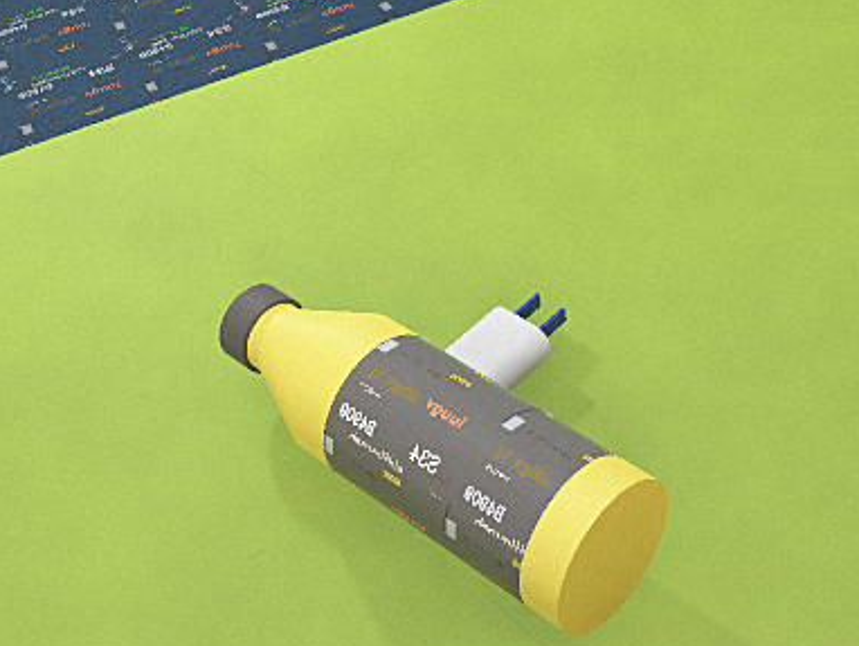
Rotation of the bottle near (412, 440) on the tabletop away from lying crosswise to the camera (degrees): 44
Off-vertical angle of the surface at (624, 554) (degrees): 0
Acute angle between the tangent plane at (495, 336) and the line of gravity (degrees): 90
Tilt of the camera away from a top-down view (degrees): 45
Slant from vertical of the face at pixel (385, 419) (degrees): 55
